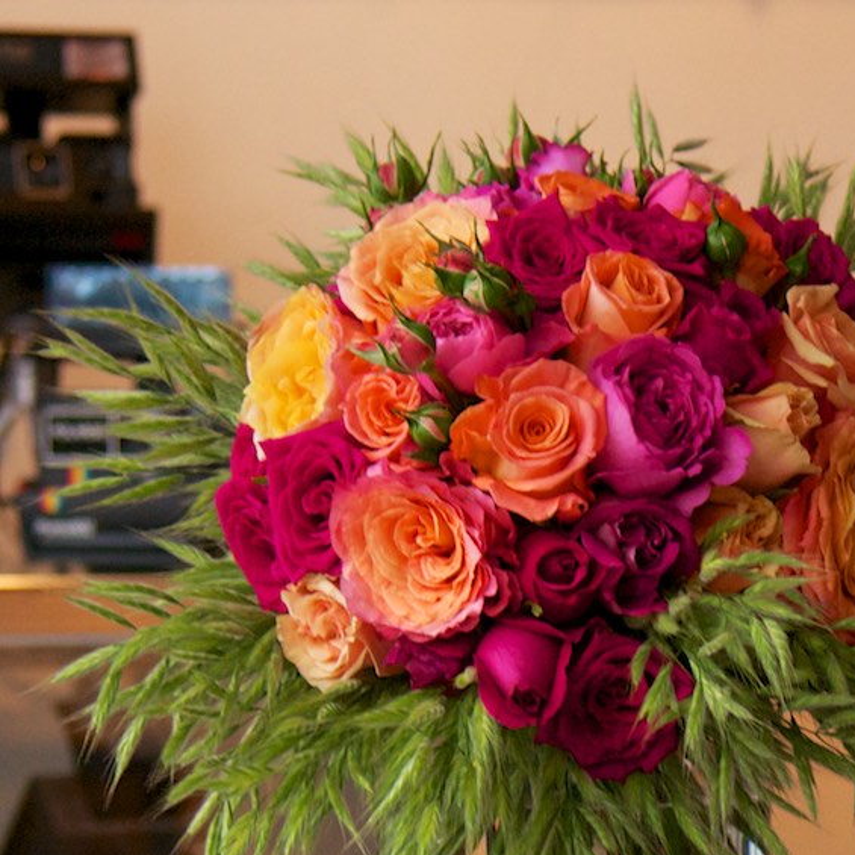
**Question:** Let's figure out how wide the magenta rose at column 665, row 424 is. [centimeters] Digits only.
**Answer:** 6.4

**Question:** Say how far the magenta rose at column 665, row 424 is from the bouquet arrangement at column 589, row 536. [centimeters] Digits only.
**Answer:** 4.9

